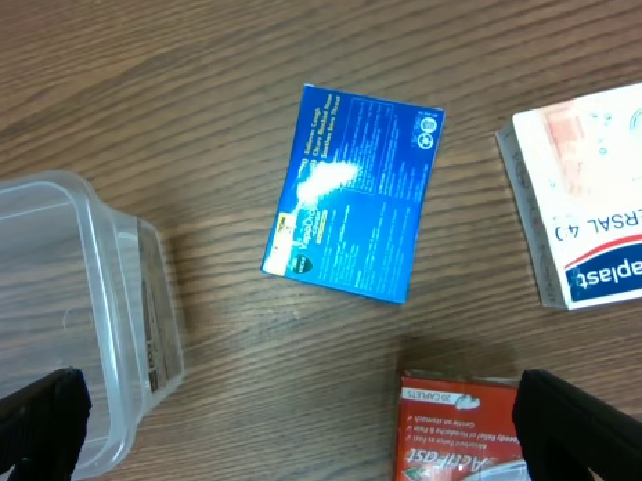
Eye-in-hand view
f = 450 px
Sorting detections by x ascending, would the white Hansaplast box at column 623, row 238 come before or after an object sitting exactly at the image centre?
after

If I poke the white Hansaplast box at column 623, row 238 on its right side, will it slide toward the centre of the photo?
yes

